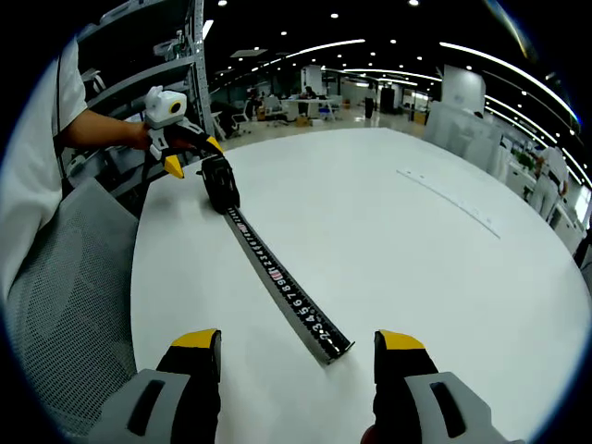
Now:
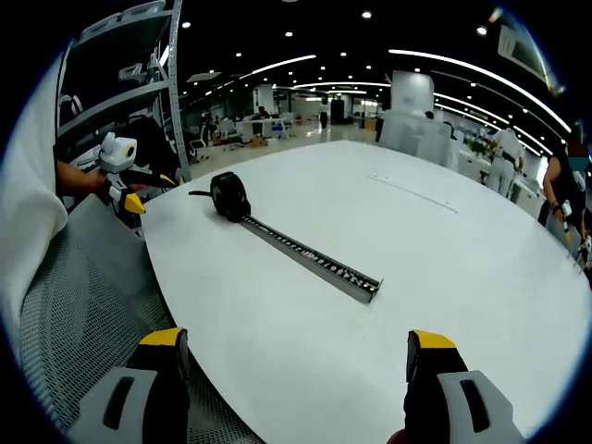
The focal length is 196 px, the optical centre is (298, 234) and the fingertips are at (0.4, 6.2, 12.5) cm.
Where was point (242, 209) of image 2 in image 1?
[230, 200]
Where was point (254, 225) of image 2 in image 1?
[236, 220]
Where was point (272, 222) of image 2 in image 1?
[258, 216]
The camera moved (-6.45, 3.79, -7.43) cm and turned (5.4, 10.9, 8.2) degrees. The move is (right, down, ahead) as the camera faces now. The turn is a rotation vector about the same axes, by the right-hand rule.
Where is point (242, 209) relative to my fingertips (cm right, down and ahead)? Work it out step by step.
Same point in image 1: (230, 200)
Lens distortion: small
Corrected for the turn = (230, 200) rotated by (-5.4, -10.9, -8.2) degrees = (182, 230)
Shift in x = 182 - 242 = -60 px
Pixels from centre = 182 - 298 = -116 px
Depth = (focal length * move right - pixels from centre * move ahead) / shift = (196 * (-6.45) - (-116) * (-7.43)) / (-60) = (-1264.2 - 861.88) / (-60) = -2126.08 / (-60) = 35.4 cm
Right of the camera ~ -10.4 cm
Down from the camera ~ -4.6 cm
Offset = (right, down, depth) - fingertips = (-10.4, -4.6, 35.4) - (0.4, 6.2, 12.5) = (-10.8, -10.8, 22.9) cm
Is that point where the fingertips would close? no
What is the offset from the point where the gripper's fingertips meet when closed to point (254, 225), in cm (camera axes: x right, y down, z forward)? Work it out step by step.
Same point in image 1: (236, 220)
Lens distortion: small
Corrected for the turn = (236, 220) rotated by (-5.4, -10.9, -8.2) degrees = (192, 251)
Shift in x = 192 - 254 = -62 px
Pixels from centre = 192 - 298 = -106 px
Depth = (focal length * move right - pixels from centre * move ahead) / shift = (196 * (-6.45) - (-106) * (-7.43)) / (-62) = (-1264.2 - 787.58) / (-62) = -2051.78 / (-62) = 33.1 cm
Right of the camera = (x - centre x) * depth / focal length = (254 - 298) * 33.1 / 196 = -7.4 cm
Down from the camera = (y - centre y) * depth / focal length = (225 - 234) * 33.1 / 196 = -1.5 cm
Offset = (right, down, depth) - fingertips = (-7.4, -1.5, 33.1) - (0.4, 6.2, 12.5) = (-7.8, -7.7, 20.6) cm
Is that point where the fingertips would close? no
